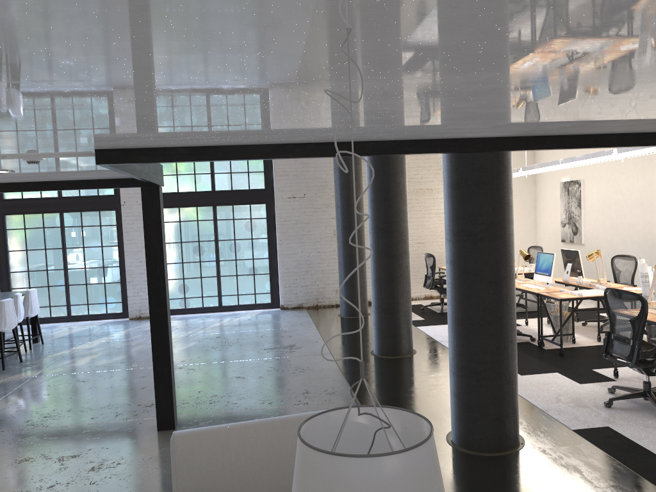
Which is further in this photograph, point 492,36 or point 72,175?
point 72,175

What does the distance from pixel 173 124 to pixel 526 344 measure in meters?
6.45

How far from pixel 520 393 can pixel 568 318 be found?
202cm

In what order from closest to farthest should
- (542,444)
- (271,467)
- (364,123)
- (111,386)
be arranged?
(364,123) < (271,467) < (542,444) < (111,386)

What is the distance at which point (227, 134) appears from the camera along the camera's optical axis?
9.24 ft

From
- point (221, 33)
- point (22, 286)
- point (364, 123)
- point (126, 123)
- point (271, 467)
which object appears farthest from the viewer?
point (22, 286)

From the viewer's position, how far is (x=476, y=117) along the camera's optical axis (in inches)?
105

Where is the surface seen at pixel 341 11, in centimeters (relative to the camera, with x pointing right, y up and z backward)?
(3, 52, -121)

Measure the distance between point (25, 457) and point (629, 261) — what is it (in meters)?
8.08

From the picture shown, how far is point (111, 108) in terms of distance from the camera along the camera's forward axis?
6.83ft

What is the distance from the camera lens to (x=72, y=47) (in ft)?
4.48

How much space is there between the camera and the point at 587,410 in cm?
511

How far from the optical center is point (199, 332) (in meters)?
9.66

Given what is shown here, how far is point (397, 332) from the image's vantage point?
7.37 metres

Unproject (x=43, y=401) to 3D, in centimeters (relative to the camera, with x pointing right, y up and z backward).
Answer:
(-308, -160, -616)

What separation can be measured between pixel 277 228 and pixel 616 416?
7.78 metres

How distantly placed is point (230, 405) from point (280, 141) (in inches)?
136

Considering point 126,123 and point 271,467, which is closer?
point 126,123

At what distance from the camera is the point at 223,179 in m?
11.7

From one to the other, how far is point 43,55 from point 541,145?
287 centimetres

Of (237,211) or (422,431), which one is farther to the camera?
(237,211)

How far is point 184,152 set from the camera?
3.20 m

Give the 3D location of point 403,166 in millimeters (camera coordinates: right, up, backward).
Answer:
(980, 1135, -7336)
